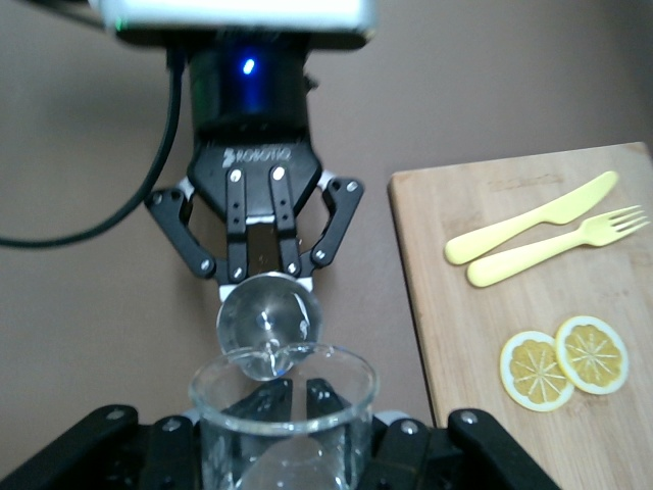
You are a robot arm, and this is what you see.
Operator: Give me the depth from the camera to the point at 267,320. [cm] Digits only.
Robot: 18.7
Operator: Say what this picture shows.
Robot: A black robotic gripper holds a clear, rounded object above a clear container, beside a wooden board with yellow utensils and lemon slices.
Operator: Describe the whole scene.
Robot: A robot gripper reaches down from the top over a plain brownish-grey surface, holding a clear object just above a transparent container. The black fingers of another gripper are visible along the bottom edge. To the right, a light wooden board carries a yellow knife, a yellow fork and two slices of lemon.
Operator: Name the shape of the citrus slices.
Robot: The citrus slices are round.
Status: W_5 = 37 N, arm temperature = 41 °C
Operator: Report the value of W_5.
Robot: 37 N
